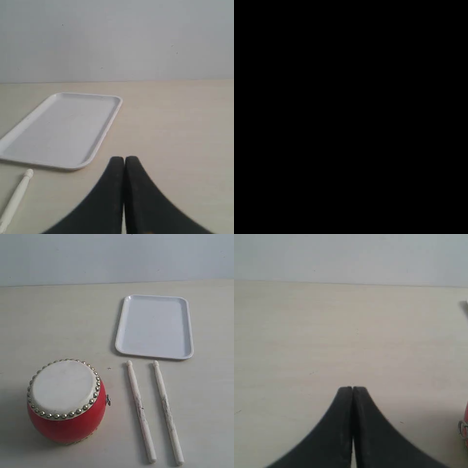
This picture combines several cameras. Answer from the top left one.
Laterally, the tray near (61,129) lies away from the gripper tips by 12.3 cm to the left.
The forward offset of the tray near (61,129) from the gripper's fingertips along the approach axis is 34.9 cm.
